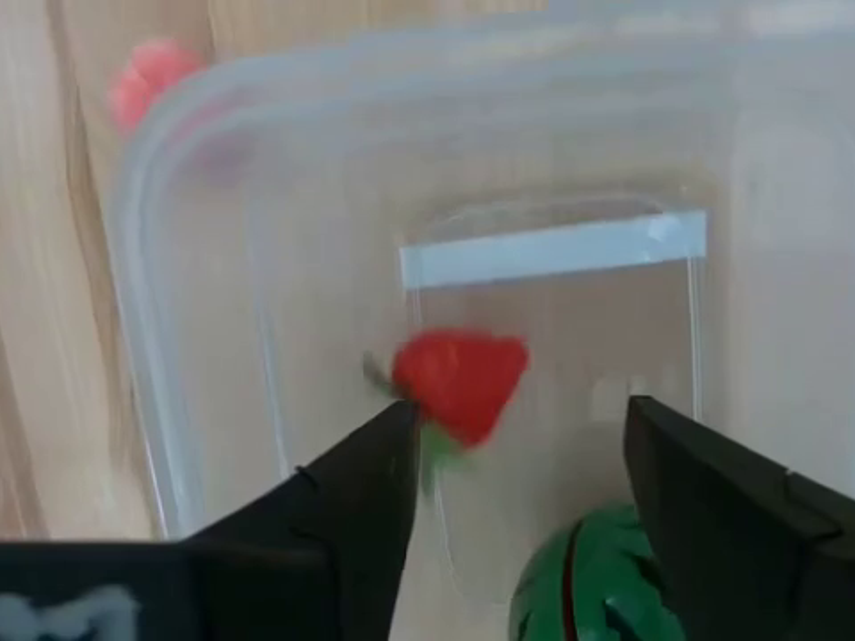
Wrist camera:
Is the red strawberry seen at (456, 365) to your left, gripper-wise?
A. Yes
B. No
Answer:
A.
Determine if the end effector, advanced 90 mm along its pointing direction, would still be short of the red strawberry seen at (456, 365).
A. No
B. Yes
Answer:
A.
